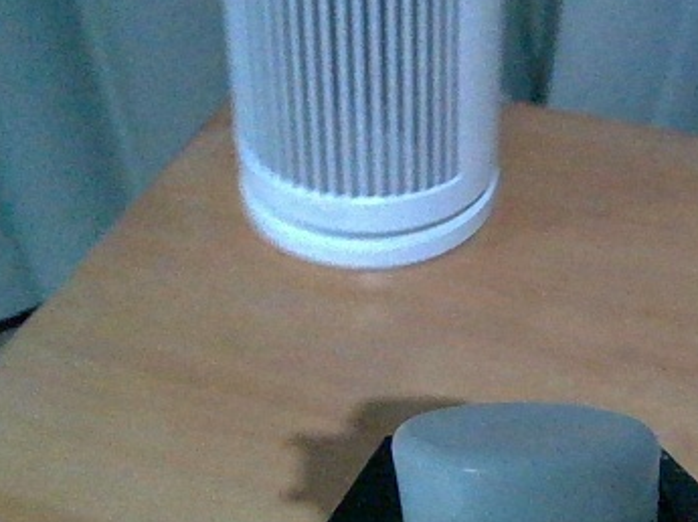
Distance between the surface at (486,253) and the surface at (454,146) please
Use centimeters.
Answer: approximately 5.2 centimeters
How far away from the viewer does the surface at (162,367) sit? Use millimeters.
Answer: approximately 314 millimeters
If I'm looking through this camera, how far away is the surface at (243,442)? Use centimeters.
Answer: approximately 28.7 centimeters
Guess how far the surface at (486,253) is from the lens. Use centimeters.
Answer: approximately 35.5 centimeters
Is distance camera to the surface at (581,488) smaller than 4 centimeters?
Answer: no
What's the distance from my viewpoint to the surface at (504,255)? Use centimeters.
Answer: approximately 35.4 centimeters
